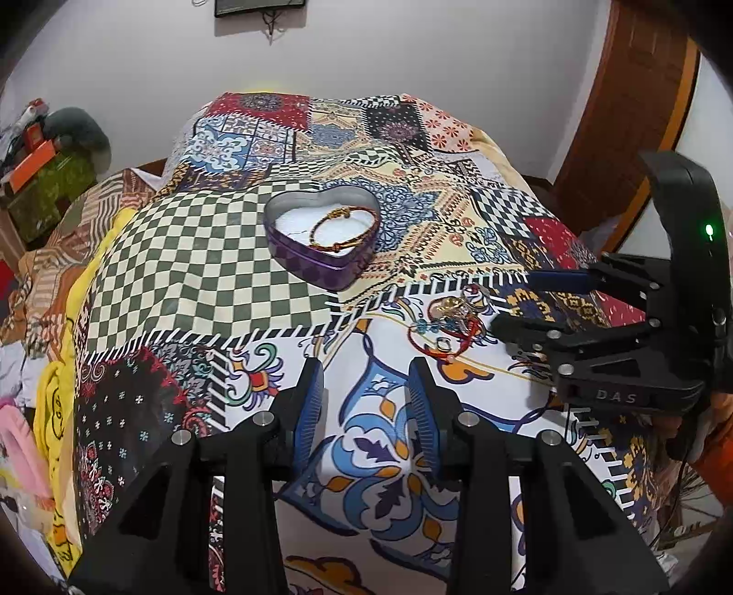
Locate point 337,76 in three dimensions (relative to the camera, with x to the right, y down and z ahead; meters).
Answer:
(-0.143, -1.057, 1.052)

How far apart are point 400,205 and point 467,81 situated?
1.485 m

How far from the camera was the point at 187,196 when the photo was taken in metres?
0.250

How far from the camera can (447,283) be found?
19.4 centimetres

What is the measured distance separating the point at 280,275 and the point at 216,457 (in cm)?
17.2

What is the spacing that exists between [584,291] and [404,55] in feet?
4.791

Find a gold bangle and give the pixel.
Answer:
[341,227]

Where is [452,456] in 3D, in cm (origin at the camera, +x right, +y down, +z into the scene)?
(2.4, 4.5, 6.7)

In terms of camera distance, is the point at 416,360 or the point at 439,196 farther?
the point at 439,196

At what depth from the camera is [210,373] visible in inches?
5.98

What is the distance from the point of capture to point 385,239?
0.257 m

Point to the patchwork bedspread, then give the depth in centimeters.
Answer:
[183,274], 19.4 centimeters

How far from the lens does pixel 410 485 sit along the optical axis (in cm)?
9.9

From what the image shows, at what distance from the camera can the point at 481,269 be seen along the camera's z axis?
20.7 cm

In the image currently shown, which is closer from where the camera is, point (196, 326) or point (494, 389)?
point (494, 389)

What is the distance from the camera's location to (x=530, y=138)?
4.985 ft

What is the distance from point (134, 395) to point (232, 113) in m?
0.557

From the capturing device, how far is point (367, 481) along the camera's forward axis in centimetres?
10.1

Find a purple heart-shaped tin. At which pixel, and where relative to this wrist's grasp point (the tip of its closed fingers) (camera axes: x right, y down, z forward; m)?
[320,265], offset (-0.033, -0.056, 0.068)

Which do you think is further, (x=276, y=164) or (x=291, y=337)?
(x=276, y=164)
